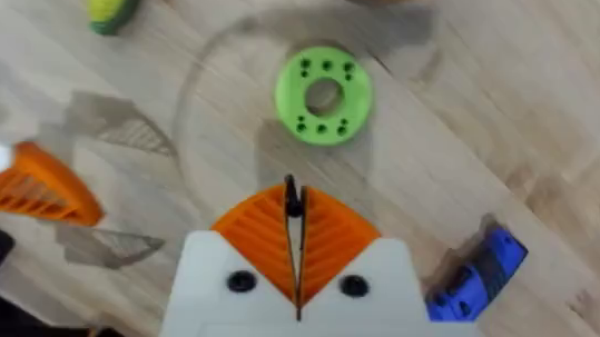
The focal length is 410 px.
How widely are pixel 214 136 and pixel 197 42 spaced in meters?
0.087

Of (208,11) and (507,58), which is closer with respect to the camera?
(208,11)

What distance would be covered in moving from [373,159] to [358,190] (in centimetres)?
3.6

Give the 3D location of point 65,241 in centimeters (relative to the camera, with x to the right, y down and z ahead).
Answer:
(-24.4, 7.7, 41.5)

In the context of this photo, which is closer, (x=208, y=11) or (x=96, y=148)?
(x=208, y=11)

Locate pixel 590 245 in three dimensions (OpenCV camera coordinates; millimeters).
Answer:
(322, 86, 461)

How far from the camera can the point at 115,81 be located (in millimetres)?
372

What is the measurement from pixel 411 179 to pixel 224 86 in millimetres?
209

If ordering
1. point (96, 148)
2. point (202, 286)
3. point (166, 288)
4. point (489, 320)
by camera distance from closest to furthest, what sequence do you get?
point (202, 286)
point (96, 148)
point (166, 288)
point (489, 320)

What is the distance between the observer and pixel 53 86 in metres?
0.368

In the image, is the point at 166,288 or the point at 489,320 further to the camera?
the point at 489,320

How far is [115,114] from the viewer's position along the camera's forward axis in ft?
1.247

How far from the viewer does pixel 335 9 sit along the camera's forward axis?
367 mm

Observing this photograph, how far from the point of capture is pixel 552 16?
0.383m

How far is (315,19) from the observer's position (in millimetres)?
368

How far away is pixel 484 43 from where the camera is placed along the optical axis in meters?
0.386

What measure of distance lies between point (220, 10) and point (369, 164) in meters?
0.201

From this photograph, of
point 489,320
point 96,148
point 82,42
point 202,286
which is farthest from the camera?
point 489,320

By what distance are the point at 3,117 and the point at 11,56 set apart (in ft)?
0.191

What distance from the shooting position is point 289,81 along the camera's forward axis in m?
0.363

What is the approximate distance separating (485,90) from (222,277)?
35.0 centimetres

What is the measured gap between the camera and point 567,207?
44.5 centimetres

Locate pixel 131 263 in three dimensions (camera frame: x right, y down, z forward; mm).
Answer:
(-180, 101, 428)
